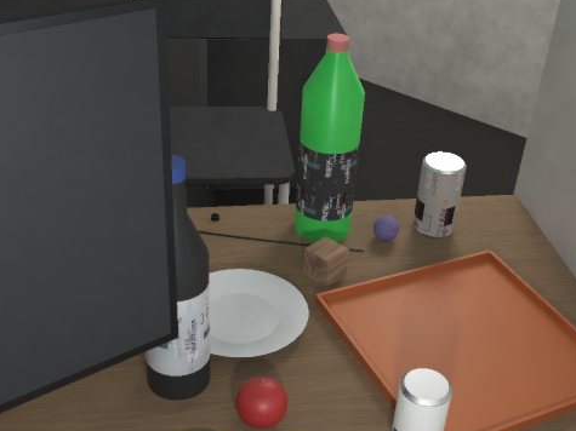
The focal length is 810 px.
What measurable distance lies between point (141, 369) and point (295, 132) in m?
1.932

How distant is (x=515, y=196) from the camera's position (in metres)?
1.389

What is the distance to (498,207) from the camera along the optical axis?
135.7 cm

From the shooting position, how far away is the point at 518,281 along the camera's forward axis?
1166 mm

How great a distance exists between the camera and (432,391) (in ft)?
2.631

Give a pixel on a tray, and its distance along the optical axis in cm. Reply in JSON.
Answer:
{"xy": [474, 345], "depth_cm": 105.8}

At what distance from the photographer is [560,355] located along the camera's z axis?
1050 mm

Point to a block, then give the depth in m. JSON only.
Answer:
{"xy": [325, 260], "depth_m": 1.133}

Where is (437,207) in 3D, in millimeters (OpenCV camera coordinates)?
(228, -12, 1235)

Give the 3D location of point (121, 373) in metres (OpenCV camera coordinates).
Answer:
(-0.202, 0.193, 0.991)

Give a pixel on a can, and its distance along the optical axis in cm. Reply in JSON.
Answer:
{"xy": [439, 194], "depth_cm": 122.2}

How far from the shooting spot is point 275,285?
1.131m

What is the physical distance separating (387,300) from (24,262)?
57.7 cm

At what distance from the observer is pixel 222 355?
1003 mm

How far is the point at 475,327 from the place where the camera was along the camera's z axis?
108.9 cm
